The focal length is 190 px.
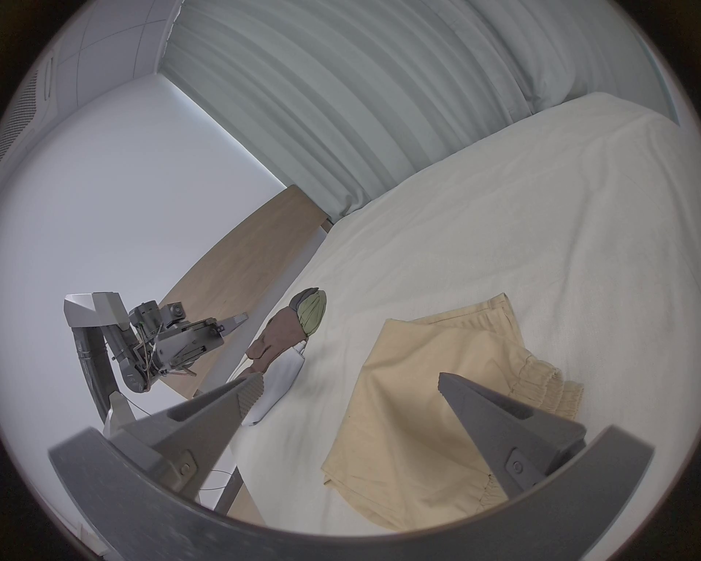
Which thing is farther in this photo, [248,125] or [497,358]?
[248,125]

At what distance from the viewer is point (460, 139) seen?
2.463ft

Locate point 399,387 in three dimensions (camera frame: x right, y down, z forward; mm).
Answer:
(60, 127, 205)

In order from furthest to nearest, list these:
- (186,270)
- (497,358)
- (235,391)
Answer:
(186,270) → (497,358) → (235,391)

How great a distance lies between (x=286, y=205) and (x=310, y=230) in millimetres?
249

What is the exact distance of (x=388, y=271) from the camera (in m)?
0.468

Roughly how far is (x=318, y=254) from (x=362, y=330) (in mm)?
835

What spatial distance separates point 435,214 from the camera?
496mm

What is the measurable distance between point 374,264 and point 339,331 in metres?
0.220

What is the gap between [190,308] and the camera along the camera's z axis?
75.1 centimetres

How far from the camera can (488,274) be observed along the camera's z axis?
251 millimetres

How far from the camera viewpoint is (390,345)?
0.262m

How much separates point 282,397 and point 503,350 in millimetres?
464

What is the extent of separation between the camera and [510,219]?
27.8 cm

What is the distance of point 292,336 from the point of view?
1.720 ft

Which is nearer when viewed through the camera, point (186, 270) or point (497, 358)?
point (497, 358)

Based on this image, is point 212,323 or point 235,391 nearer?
point 235,391

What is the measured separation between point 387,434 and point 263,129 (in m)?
1.636

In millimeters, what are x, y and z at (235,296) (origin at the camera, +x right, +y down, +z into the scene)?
(-606, 78, 913)

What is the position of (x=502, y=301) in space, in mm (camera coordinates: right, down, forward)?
(190, 26, 195)

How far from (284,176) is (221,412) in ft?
5.081

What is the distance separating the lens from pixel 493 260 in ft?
0.850

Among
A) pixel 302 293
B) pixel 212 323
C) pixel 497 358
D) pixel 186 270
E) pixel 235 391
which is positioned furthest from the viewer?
pixel 186 270
